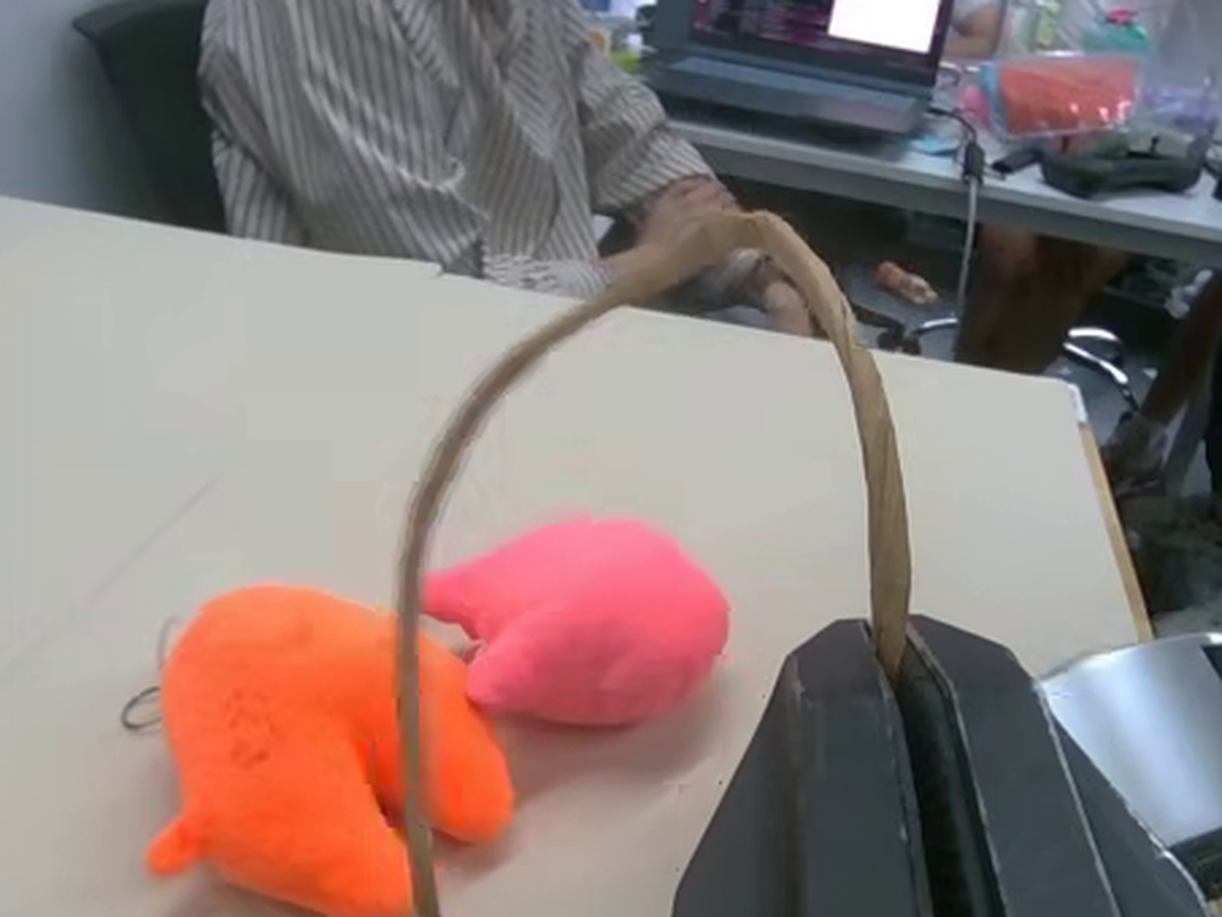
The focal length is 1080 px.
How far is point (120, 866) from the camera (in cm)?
32.6
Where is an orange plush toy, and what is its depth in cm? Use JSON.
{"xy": [282, 723], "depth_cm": 30.7}
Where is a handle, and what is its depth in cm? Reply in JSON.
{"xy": [893, 623], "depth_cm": 8.9}
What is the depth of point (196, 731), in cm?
30.8
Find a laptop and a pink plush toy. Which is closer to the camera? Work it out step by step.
Laptop: pixel (793, 20), depth ≈ 132.7 cm
Pink plush toy: pixel (598, 623), depth ≈ 34.6 cm
Depths: 34.6 < 132.7
Answer: pink plush toy
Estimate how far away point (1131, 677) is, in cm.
25.4
